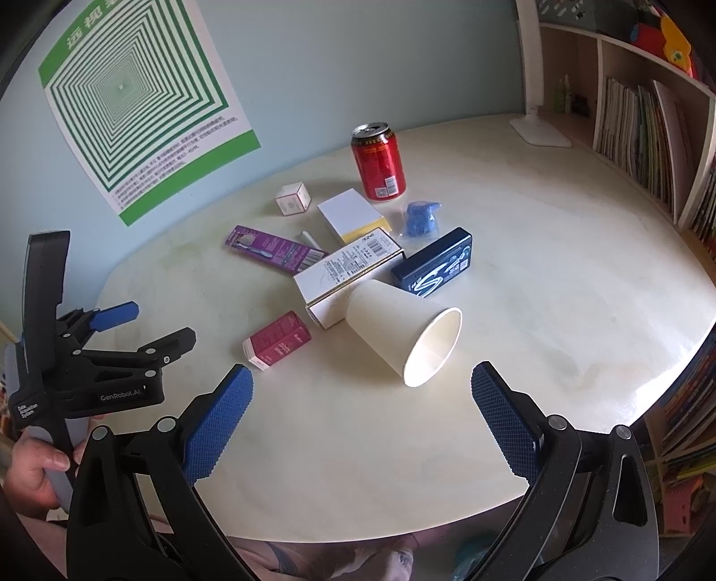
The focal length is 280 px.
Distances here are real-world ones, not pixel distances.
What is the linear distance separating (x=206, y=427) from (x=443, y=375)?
204 millimetres

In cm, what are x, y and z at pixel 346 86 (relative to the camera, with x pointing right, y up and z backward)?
(-3.3, 44.9, -47.7)

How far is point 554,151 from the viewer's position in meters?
0.396

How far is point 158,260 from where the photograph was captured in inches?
20.60

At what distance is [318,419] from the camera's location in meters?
0.234

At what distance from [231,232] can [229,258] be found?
84mm

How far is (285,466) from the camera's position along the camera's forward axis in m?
0.211

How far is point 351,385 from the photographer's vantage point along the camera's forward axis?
0.248 m

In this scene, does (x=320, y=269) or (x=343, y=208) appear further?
(x=343, y=208)

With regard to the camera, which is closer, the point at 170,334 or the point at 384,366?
the point at 170,334

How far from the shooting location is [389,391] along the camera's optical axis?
0.235m

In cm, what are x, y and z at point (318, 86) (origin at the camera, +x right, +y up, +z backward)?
(-9.4, 44.4, -46.7)

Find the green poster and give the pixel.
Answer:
(134, 98)

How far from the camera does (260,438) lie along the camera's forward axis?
9.20 inches

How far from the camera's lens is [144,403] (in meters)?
0.111

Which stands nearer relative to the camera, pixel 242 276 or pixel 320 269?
pixel 320 269

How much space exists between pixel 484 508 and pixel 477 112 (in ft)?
2.554

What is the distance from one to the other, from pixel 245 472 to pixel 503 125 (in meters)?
0.789
